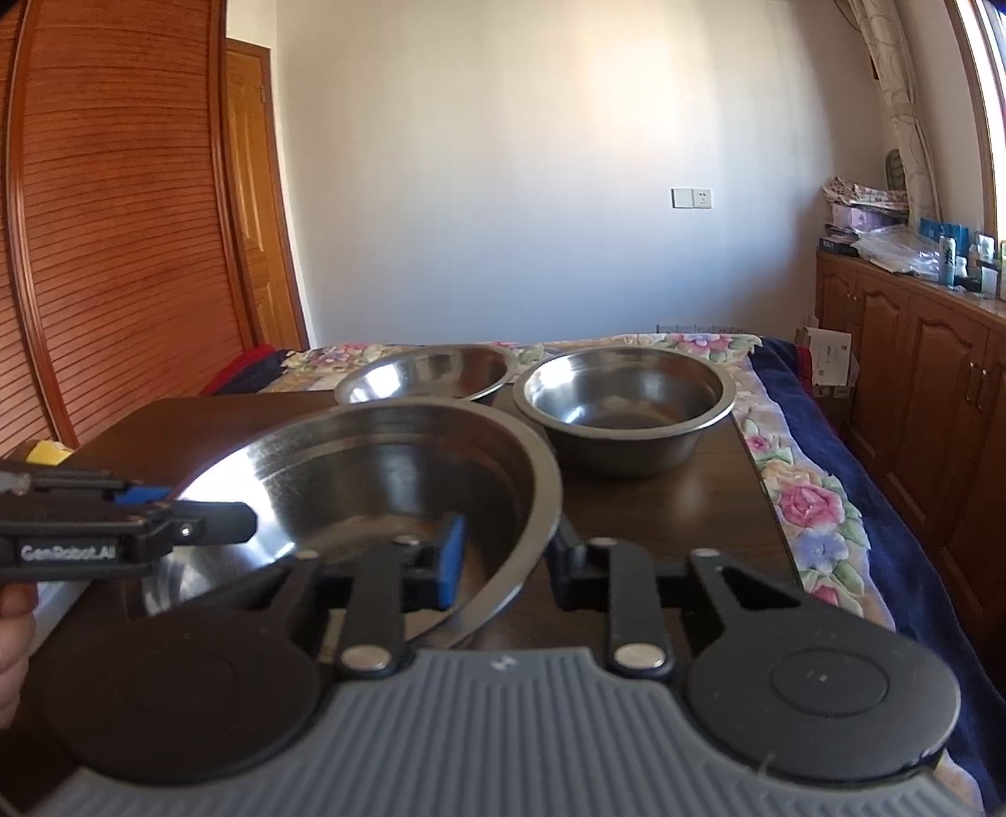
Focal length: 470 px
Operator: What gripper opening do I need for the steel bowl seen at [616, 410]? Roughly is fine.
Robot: 11 cm
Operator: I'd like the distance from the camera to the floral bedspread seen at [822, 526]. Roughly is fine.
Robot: 51 cm
